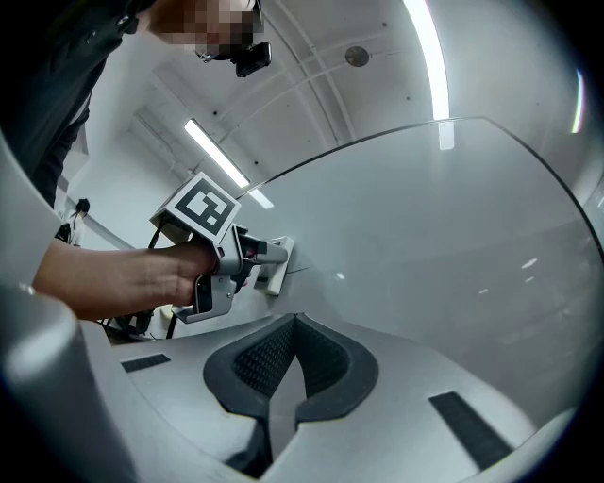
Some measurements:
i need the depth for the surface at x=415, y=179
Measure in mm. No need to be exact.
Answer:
Approximately 230 millimeters.
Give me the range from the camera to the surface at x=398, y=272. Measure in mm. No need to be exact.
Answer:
Approximately 175 millimeters.
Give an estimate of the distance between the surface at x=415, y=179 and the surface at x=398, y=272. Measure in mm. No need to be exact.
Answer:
Approximately 200 millimeters.
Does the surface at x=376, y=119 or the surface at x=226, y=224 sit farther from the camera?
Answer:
The surface at x=376, y=119.
